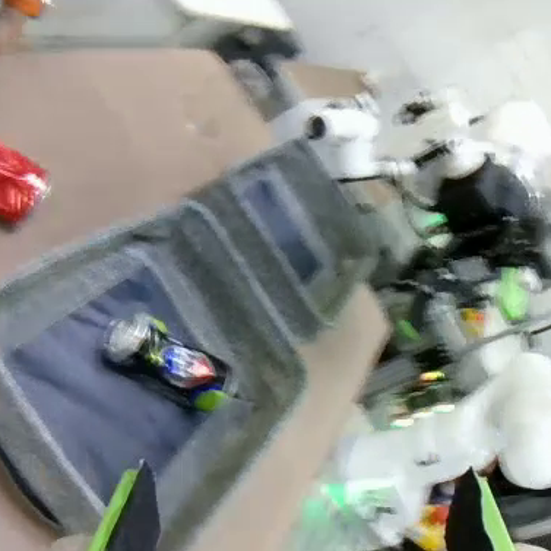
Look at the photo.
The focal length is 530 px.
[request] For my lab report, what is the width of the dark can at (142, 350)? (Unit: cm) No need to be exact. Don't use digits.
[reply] five centimetres
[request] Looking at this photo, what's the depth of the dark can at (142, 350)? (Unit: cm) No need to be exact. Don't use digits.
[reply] forty-three centimetres
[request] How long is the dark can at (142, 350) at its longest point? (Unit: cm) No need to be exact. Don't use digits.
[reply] thirteen centimetres
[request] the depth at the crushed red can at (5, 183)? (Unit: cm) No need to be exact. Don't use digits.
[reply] thirty-eight centimetres
